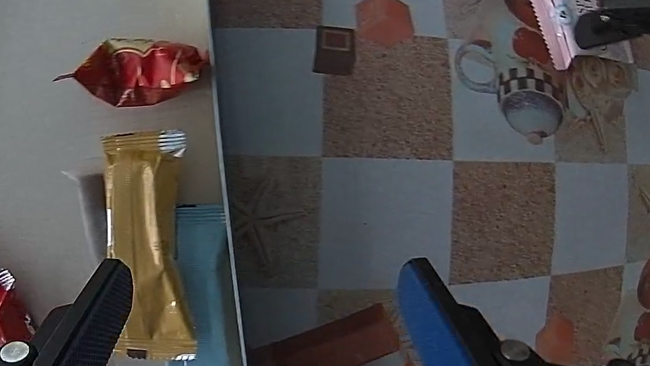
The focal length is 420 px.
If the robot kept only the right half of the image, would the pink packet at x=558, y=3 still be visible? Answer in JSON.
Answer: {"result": "yes"}
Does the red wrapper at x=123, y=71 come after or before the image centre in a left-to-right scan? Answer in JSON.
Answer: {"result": "before"}
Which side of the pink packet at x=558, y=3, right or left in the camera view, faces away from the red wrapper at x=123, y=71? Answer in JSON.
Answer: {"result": "right"}
